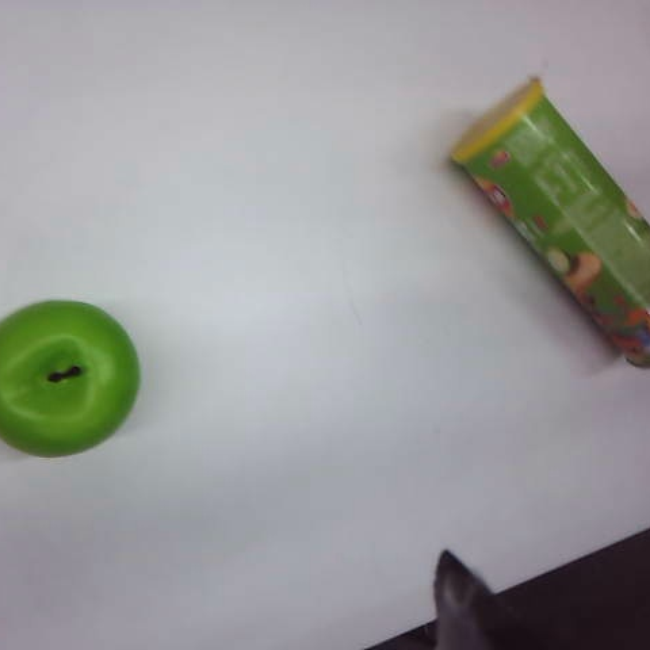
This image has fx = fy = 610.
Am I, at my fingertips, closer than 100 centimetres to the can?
yes
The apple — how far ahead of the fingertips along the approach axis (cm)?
18.0
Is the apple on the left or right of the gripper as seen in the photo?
left
